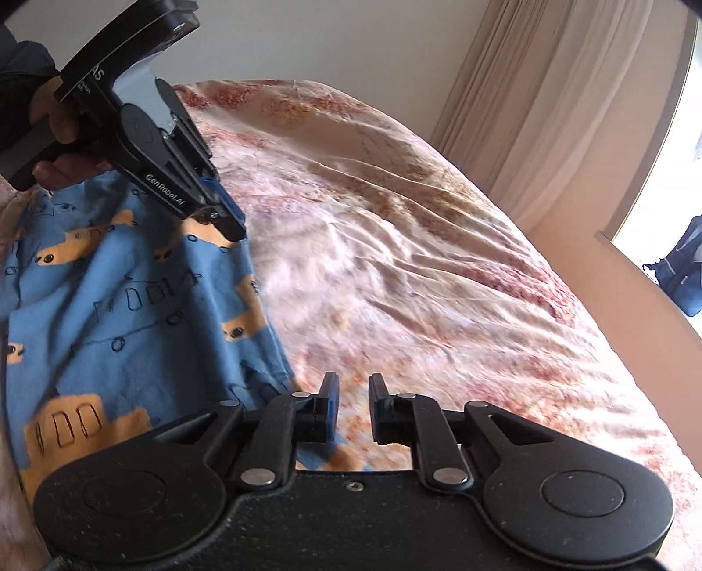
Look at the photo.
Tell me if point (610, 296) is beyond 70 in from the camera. No
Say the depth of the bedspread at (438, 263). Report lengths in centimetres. 33.6 cm
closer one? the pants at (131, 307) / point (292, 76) The pants at (131, 307)
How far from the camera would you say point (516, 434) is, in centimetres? 7.0 cm
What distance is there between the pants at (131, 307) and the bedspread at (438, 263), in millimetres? 284 mm
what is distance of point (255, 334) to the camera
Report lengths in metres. 0.183 m
